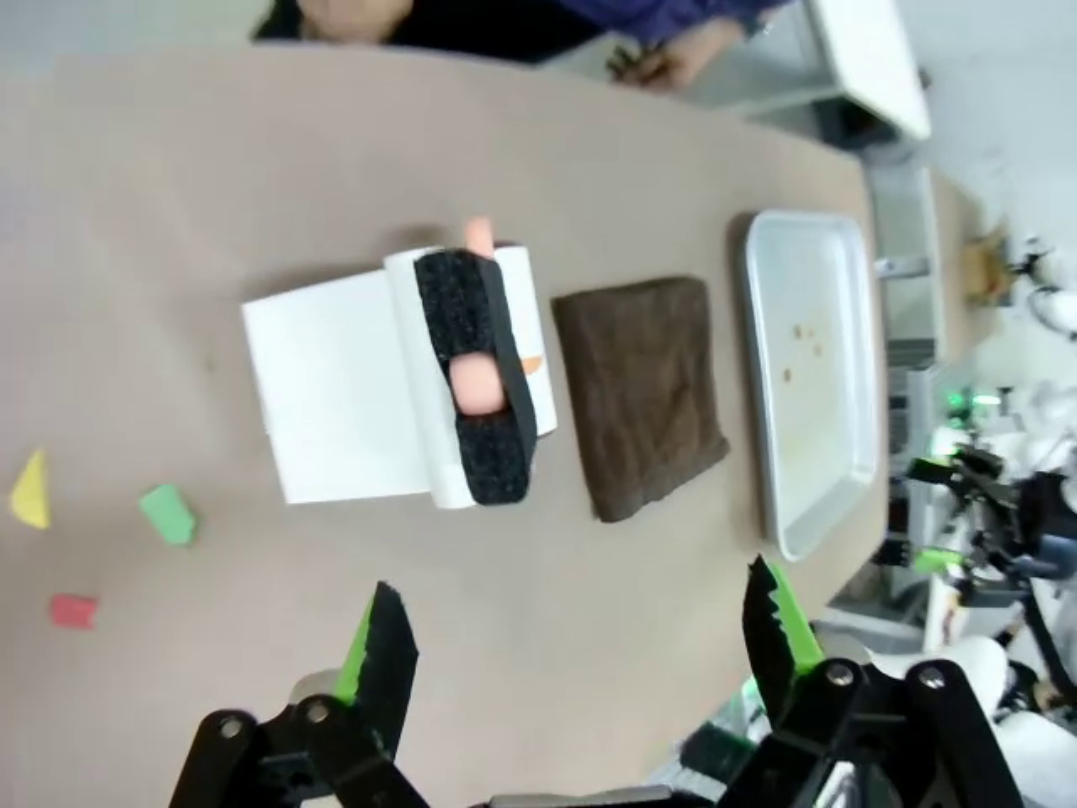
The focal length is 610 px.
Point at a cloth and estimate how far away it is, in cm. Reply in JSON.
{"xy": [633, 340], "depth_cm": 44.3}
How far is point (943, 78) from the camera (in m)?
2.62
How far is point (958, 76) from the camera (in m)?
2.53
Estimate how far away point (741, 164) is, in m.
0.55
